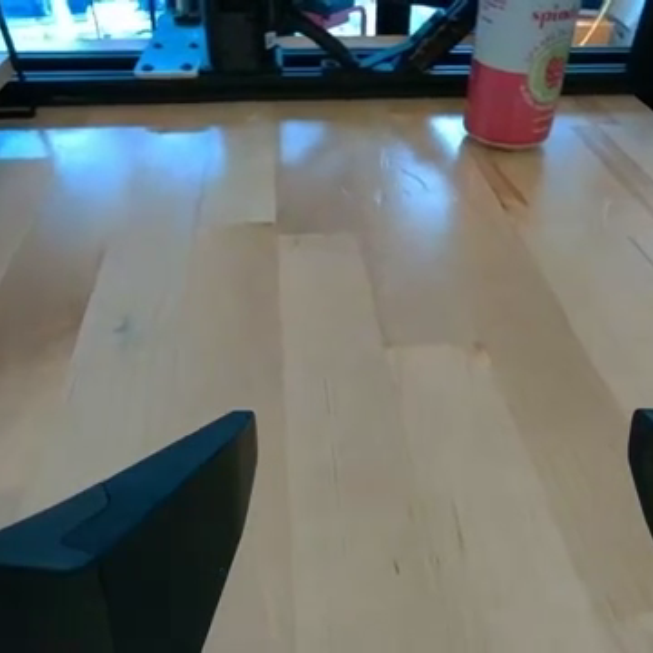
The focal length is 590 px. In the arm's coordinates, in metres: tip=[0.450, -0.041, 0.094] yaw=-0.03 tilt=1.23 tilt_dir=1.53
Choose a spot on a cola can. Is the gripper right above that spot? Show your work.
Cola can: pixel (525, 28)
Where the gripper would land: below the picture
Offset right in the picture ~ 0.080 m
Offset up in the picture ~ 0.335 m
Picture right, in the arm's axes = (cos(yaw), sin(yaw)) = (cos(-0.03), sin(-0.03)) = (1.000, -0.030)
Picture up, in the arm's axes = (-sin(yaw), cos(yaw)) = (0.030, 1.000)
Move = offset right * picture right + offset up * picture up = 0.080 * (1.000, -0.030) + 0.335 * (0.030, 1.000) = (0.090, 0.333) m
Target = tip + move = (0.450, -0.041) + (0.090, 0.333) = (0.540, 0.292) m
Distance to move = sqrt(0.090**2 + 0.333**2) = 0.345 m
Lined up (within 0.02 m)? 0.345 >= 0.02, so no
